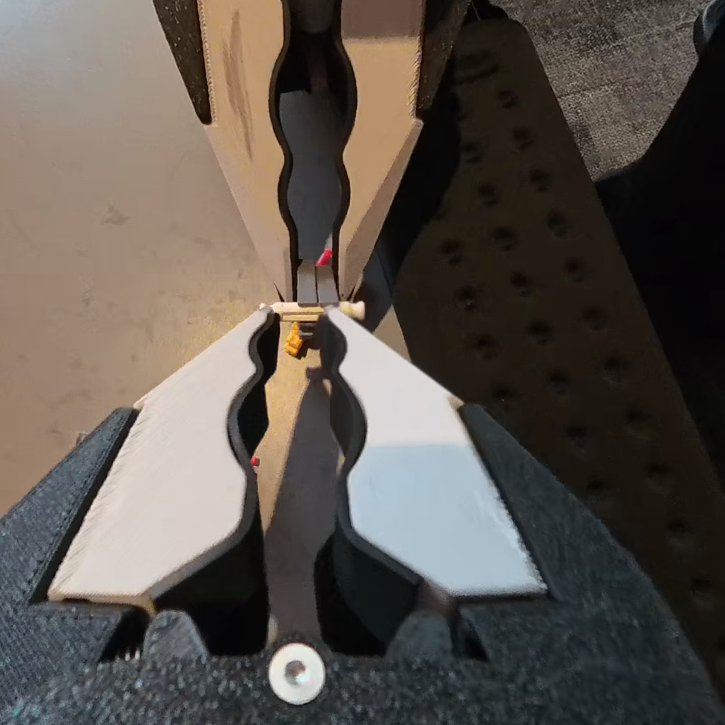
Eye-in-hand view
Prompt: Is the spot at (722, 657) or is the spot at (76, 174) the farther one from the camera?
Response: spot at (76, 174)

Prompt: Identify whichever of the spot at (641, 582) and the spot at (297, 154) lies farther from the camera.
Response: spot at (297, 154)

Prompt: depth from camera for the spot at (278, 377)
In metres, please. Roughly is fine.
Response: 0.22

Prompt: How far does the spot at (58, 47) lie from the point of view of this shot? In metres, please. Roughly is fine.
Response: 0.24

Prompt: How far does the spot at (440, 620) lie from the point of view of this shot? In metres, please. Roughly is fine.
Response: 0.06

